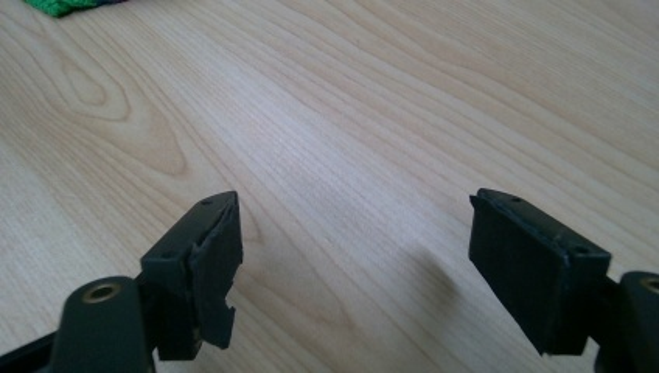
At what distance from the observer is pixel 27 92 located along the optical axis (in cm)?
14.0

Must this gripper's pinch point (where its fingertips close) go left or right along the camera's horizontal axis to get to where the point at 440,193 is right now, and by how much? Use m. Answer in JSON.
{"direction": "right", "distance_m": 0.034}

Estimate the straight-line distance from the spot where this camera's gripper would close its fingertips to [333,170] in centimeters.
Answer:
2.5

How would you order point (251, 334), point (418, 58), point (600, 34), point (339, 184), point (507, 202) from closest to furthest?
point (507, 202)
point (251, 334)
point (339, 184)
point (418, 58)
point (600, 34)

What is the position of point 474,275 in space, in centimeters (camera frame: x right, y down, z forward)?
(5.1, 3.1, 11.7)

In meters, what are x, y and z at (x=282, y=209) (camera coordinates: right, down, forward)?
(-0.017, 0.008, 0.123)

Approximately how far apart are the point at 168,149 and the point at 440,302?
0.114 metres

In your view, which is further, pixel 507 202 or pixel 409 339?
pixel 409 339

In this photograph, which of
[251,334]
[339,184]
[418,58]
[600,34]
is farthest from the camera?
[600,34]

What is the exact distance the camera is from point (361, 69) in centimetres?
15.8

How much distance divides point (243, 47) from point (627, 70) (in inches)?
7.66

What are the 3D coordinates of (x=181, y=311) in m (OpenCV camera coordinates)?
(-0.027, 0.023, 0.062)

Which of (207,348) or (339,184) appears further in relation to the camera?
(339,184)

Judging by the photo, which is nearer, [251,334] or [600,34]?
[251,334]

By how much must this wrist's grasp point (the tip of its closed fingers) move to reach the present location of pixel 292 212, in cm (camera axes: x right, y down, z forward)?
(-2.2, 0.3, 1.1)

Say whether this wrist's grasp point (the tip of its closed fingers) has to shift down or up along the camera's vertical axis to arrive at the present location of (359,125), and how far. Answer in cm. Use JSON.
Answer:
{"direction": "up", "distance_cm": 3.2}

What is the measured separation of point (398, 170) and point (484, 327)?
62mm

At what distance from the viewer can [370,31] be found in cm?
17.1

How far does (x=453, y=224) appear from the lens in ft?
0.410

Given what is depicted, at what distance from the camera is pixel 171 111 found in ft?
0.460

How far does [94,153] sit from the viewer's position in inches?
5.07

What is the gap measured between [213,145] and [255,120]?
0.066 ft

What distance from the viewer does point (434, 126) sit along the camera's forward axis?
145 millimetres

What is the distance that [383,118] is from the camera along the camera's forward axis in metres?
0.145

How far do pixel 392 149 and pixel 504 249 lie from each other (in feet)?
0.222

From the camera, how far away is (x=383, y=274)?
0.376 ft

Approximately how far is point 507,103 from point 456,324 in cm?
10.3
